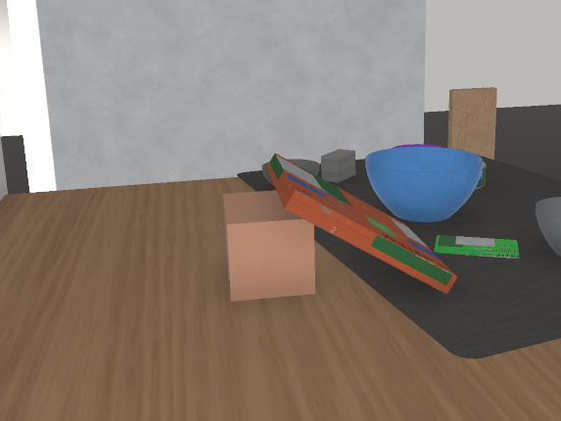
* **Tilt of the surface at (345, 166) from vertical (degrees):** 0
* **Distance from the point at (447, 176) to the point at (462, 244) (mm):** 79
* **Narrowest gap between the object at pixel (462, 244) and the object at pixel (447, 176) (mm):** 37
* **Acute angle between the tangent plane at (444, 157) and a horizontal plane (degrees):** 82
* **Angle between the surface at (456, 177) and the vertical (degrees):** 6
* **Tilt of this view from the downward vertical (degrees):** 73
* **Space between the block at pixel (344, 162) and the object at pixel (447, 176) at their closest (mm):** 118
